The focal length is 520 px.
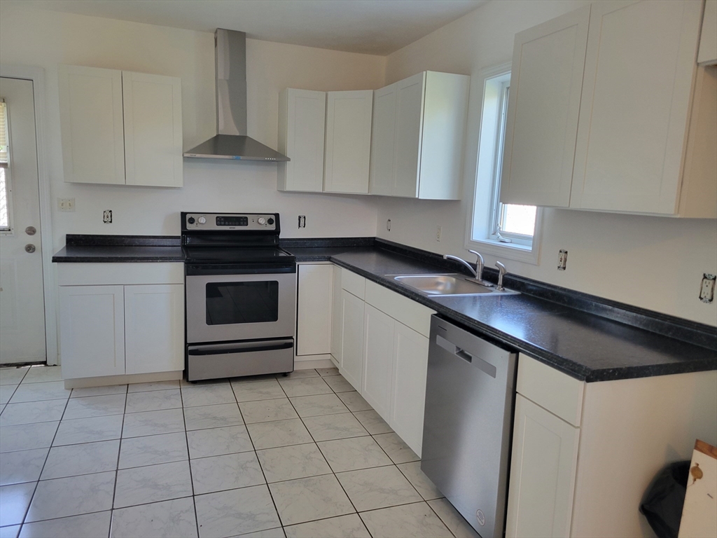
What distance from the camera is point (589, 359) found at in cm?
167

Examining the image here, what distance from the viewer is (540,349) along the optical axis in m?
1.76

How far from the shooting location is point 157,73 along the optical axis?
12.6 ft

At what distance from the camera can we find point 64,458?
104 inches

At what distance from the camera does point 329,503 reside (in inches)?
92.9

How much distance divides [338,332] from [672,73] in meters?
2.67

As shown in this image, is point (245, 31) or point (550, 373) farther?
point (245, 31)

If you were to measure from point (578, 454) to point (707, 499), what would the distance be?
412 mm

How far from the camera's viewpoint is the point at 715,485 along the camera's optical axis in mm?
1609

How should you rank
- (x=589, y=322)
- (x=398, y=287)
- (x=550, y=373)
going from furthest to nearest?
(x=398, y=287) > (x=589, y=322) > (x=550, y=373)

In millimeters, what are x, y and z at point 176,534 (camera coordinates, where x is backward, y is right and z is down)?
(-2105, -732, 1066)

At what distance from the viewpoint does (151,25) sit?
149 inches

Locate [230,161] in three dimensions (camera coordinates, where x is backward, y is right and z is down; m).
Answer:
(-4.10, -1.00, -0.84)

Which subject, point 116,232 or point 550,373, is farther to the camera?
point 116,232

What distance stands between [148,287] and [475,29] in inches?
104

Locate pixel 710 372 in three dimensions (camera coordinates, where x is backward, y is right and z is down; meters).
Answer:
(-1.77, 1.19, 0.35)

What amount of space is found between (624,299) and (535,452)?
825mm

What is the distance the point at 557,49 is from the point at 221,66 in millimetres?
2540

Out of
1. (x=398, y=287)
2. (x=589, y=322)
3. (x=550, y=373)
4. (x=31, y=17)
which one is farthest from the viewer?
(x=31, y=17)

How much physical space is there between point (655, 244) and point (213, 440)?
2356 millimetres

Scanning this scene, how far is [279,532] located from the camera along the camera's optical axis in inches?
84.6

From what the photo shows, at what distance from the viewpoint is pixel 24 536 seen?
2.05 meters

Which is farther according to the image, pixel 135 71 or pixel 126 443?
pixel 135 71
